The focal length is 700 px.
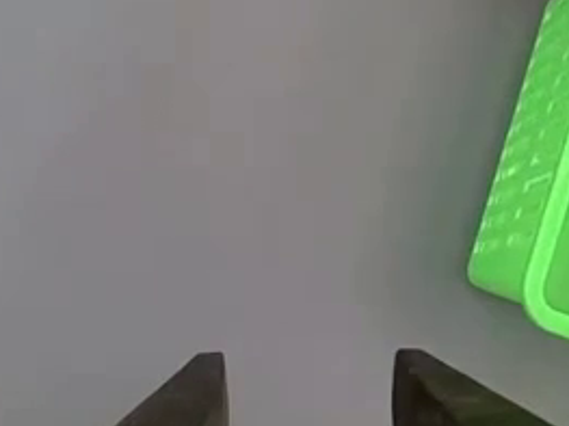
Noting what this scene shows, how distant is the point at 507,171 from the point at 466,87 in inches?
1.17

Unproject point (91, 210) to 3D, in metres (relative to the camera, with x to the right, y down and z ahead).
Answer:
(-0.051, 0.000, 0.185)

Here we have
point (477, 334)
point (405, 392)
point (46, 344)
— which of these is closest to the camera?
point (405, 392)

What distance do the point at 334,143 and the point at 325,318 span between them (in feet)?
0.16

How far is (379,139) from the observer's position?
0.673ft

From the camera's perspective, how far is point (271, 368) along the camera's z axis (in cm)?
19.2

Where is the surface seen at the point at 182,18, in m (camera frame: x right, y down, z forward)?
(-0.028, -0.052, 0.195)

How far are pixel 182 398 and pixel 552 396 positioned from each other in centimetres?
16.0

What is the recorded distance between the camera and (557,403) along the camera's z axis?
0.692 ft

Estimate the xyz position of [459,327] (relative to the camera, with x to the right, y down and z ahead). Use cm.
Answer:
(5.1, 3.4, 20.6)

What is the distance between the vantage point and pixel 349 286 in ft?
0.65

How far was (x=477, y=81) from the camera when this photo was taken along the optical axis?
21.4 centimetres

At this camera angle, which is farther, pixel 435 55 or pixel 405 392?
pixel 435 55

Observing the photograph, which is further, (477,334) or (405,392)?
(477,334)

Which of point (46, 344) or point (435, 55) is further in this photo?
point (435, 55)

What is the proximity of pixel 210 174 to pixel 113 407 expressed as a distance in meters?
0.07

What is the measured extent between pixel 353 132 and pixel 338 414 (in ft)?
0.26

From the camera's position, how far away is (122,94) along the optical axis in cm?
18.9

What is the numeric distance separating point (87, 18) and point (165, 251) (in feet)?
0.21

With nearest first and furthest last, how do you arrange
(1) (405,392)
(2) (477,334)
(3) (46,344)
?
(1) (405,392), (3) (46,344), (2) (477,334)

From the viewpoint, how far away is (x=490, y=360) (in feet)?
0.68

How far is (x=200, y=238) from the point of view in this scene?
191 millimetres

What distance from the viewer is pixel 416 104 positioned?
0.21m
